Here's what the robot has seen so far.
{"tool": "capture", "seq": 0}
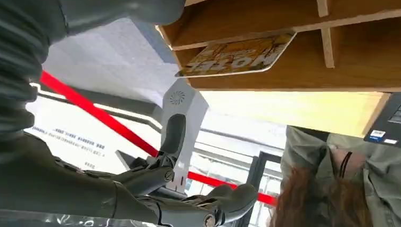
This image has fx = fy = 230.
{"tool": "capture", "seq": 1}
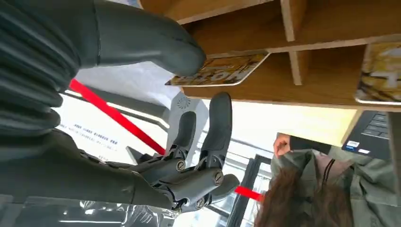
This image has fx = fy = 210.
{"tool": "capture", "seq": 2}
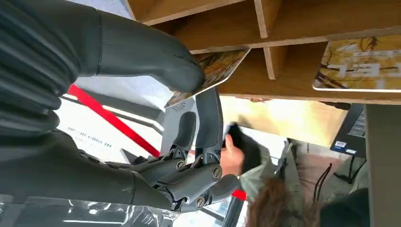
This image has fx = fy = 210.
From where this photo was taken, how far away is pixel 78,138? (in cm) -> 316.8 centimeters.
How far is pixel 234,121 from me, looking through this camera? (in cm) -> 56.0 centimeters.
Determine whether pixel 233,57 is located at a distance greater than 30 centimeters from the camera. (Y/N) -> N.
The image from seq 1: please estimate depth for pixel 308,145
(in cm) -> 65.0 centimeters.
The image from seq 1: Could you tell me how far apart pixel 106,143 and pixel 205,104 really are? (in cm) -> 246.7 centimeters.
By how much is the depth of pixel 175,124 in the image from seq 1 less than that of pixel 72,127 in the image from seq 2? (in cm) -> 197.2 centimeters.
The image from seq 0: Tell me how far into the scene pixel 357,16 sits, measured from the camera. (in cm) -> 9.3 centimeters.
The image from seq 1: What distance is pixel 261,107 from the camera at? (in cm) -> 44.1 centimeters.
